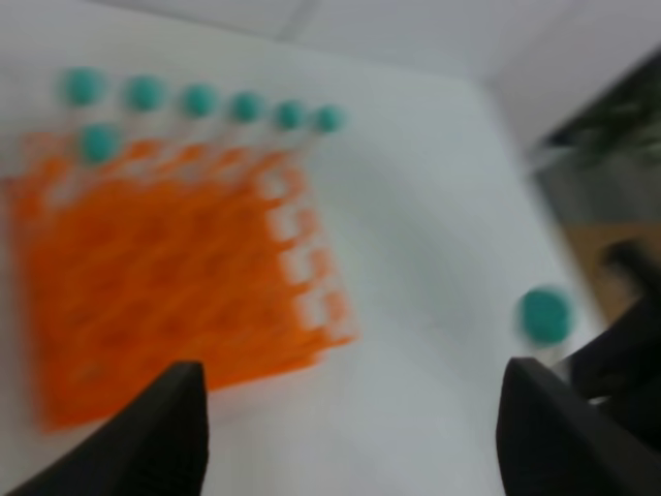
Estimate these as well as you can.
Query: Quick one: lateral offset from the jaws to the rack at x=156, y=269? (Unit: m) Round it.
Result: 0.12 left
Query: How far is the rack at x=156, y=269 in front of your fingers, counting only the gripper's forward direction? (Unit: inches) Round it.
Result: 11
